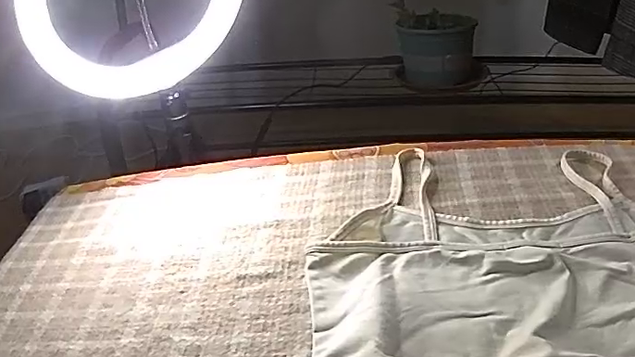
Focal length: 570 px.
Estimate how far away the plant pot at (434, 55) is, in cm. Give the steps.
Actual size ≈ 13.1 cm
Opposite edges: (402, 58), (472, 46)
Apparent size = √((472 − 402)² + (58 − 46)²) = 71 px
Depth = focal length × actual size ÷ apparent size = 570 × 13.1 ÷ 71 = 105.2 cm
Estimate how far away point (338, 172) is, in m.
0.598
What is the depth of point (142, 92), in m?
0.554
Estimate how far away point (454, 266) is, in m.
0.452
